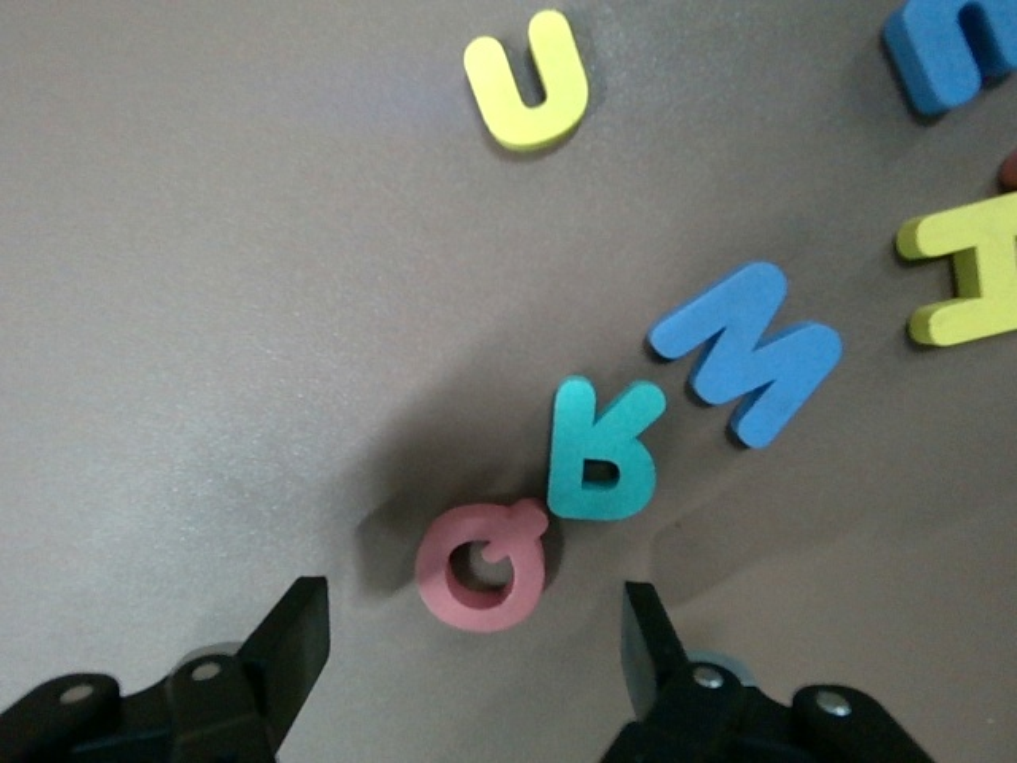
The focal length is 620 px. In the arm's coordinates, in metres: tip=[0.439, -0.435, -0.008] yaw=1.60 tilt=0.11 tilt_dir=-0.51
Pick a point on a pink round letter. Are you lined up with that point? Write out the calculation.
Pink round letter: pixel (480, 563)
Where the gripper would land: (474, 621)
Gap right in the image ≈ 0.001 m
Gap up in the image ≈ 0.017 m
Image right, in the arm's axes = (cos(yaw), sin(yaw)) = (cos(1.60), sin(1.60)) = (-0.029, 1.000)
Image up, in the arm's axes = (-sin(yaw), cos(yaw)) = (-1.000, -0.029)
Move = gap right · image right + gap up · image up = 0.001 · (-0.029, 1.000) + 0.017 · (-1.000, -0.029) = (-0.017, 0.001) m
New position = tip + move = (0.439, -0.435) + (-0.017, 0.001) = (0.422, -0.434) m
Length of the move = √((-0.017)² + 0.001²) = 0.017 m
Lined up (within 0.02 m)? 0.017 < 0.02, so yes
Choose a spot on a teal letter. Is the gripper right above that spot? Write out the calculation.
Teal letter: pixel (601, 453)
Where the gripper would land: (474, 621)
Gap right in the image ≈ 0.032 m
Gap up in the image ≈ 0.049 m
Image right, in the arm's axes = (cos(yaw), sin(yaw)) = (cos(1.60), sin(1.60)) = (-0.029, 1.000)
Image up, in the arm's axes = (-sin(yaw), cos(yaw)) = (-1.000, -0.029)
Move = gap right · image right + gap up · image up = 0.032 · (-0.029, 1.000) + 0.049 · (-1.000, -0.029) = (-0.050, 0.031) m
New position = tip + move = (0.439, -0.435) + (-0.050, 0.031) = (0.389, -0.404) m
Length of the move = √((-0.050)² + 0.031²) = 0.059 m
Lined up (within 0.02 m)? 0.059 ≥ 0.02, so no
